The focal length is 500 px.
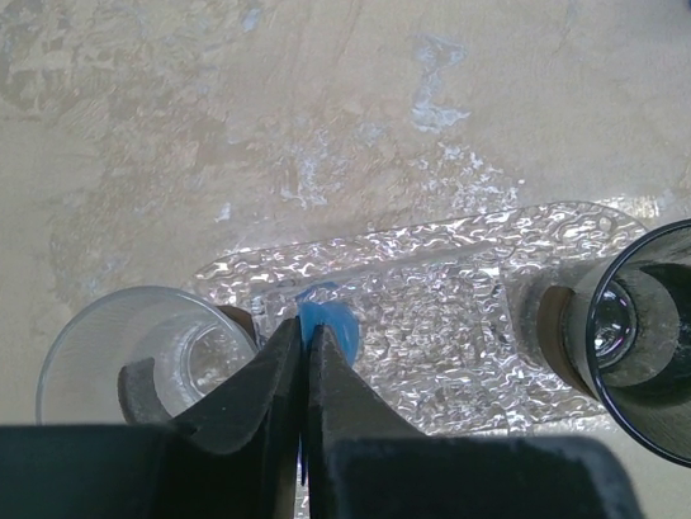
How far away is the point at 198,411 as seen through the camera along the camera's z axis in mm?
82

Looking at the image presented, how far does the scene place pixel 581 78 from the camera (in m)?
0.281

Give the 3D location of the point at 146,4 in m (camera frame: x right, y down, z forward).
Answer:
(-0.123, -0.157, 0.297)

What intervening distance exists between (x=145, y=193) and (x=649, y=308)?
0.924 feet

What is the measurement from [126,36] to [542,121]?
10.00 inches

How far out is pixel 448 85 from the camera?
285mm

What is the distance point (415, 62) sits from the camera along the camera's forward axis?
0.286 metres

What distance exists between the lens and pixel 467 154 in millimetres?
282

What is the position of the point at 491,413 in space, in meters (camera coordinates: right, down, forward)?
(0.080, 0.084, 0.272)

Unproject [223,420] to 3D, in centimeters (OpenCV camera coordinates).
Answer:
(-1.9, 2.5, 7.7)

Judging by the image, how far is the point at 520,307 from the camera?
0.900 ft

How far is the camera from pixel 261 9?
29.3cm

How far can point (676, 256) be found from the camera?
0.194 m

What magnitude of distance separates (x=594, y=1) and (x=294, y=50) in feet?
0.575

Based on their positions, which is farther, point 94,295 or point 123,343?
point 94,295

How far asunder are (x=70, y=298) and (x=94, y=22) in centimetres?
17.1

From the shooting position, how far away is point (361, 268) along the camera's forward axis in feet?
0.923

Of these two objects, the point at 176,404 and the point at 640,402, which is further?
the point at 176,404

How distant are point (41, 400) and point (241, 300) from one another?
0.126m

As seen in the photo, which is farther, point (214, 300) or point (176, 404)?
point (214, 300)

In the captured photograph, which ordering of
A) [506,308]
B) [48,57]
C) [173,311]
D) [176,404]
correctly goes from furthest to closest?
1. [48,57]
2. [506,308]
3. [176,404]
4. [173,311]

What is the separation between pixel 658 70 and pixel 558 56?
0.183 ft

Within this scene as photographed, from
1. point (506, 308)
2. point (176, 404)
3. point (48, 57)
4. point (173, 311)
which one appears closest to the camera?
point (173, 311)
